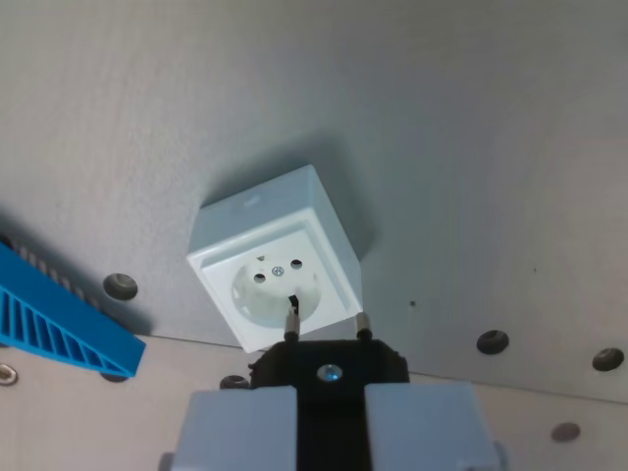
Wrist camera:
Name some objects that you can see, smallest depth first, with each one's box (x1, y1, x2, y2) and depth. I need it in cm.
1. white power socket: [187, 166, 362, 352]; 25.3 cm
2. blue plastic part: [0, 244, 145, 377]; 29.6 cm

